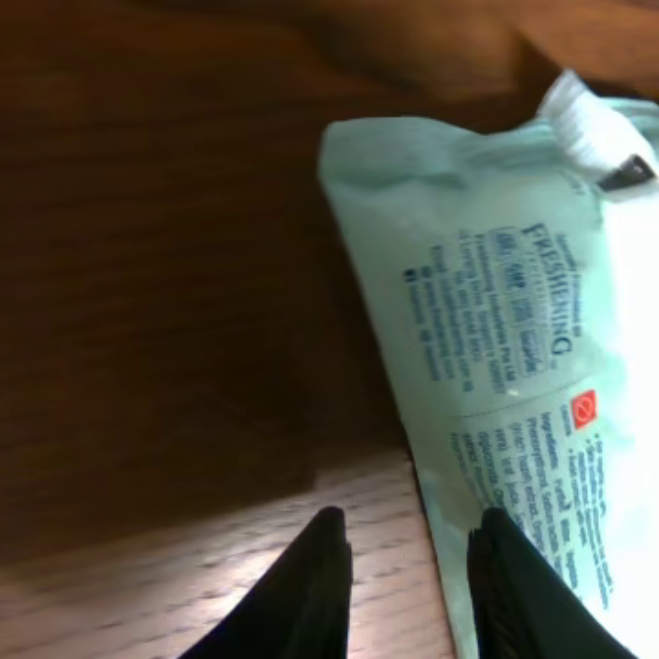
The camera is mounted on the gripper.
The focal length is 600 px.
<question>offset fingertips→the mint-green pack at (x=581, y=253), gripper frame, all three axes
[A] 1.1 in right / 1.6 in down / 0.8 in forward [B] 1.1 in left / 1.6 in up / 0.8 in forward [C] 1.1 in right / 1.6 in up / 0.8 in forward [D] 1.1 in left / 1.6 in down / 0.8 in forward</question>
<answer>C</answer>
